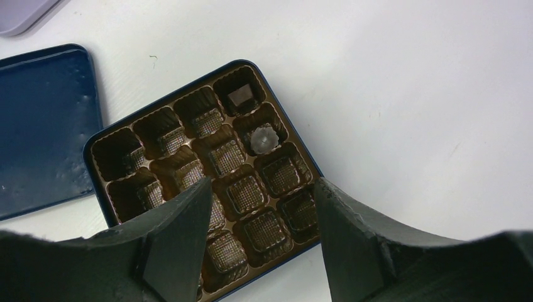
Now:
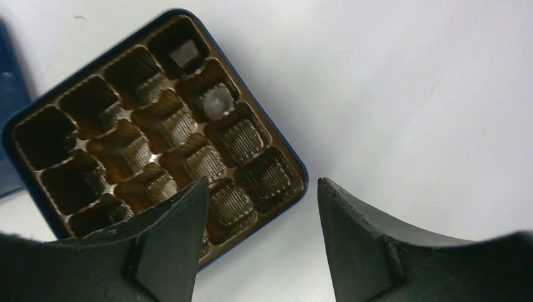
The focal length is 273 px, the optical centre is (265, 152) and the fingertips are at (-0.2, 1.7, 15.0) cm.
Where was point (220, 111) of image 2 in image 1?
[266, 147]
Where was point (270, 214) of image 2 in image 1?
[305, 245]
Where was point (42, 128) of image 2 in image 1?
[113, 145]
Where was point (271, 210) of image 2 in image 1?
[307, 241]
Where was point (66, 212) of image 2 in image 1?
[123, 220]
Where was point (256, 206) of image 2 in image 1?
[292, 236]
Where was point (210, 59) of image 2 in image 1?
[265, 103]
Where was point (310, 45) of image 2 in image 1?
[348, 96]
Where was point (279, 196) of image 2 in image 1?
[311, 230]
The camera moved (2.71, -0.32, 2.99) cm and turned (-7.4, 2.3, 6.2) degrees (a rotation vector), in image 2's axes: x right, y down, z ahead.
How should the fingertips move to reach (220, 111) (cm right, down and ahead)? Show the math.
In image 1: (266, 147)
Lens distortion: small
Corrected for the turn = (266, 147) rotated by (7.4, -2.3, -6.2) degrees = (253, 112)
Parallax in x = 253 - 220 = 33 px
Pixels from centre = 253 - 265 = -12 px
Depth = (focal length * move right - pixels from centre * move ahead) / parallax = (273 * 2.71 - (-12) * 2.99) / 33 = (739.83 - (-35.88)) / 33 = 775.71 / 33 = 23.5 cm
Right of the camera = (x - centre x) * depth / focal length = (220 - 265) * 23.5 / 273 = -3.9 cm
Down from the camera = (y - centre y) * depth / focal length = (111 - 152) * 23.5 / 273 = -3.5 cm
From the fingertips = (right, down, depth) - fingertips = (-3.9, -3.5, 23.5) - (-0.2, 1.7, 15.0) = (-3.7, -5.2, 8.5) cm
Between the fingers? no
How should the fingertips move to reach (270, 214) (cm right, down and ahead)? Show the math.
In image 1: (305, 245)
Lens distortion: small
Corrected for the turn = (305, 245) rotated by (7.4, -2.3, -6.2) degrees = (300, 203)
Parallax in x = 300 - 270 = 30 px
Pixels from centre = 300 - 265 = 35 px
Depth = (focal length * move right - pixels from centre * move ahead) / parallax = (273 * 2.71 - 35 * 2.99) / 30 = (739.83 - 104.65) / 30 = 635.18 / 30 = 21.2 cm
Right of the camera = (x - centre x) * depth / focal length = (270 - 265) * 21.2 / 273 = 0.4 cm
Down from the camera = (y - centre y) * depth / focal length = (214 - 152) * 21.2 / 273 = 4.8 cm
From the fingertips = (right, down, depth) - fingertips = (0.4, 4.8, 21.2) - (-0.2, 1.7, 15.0) = (0.6, 3.1, 6.2) cm
Between the fingers? no
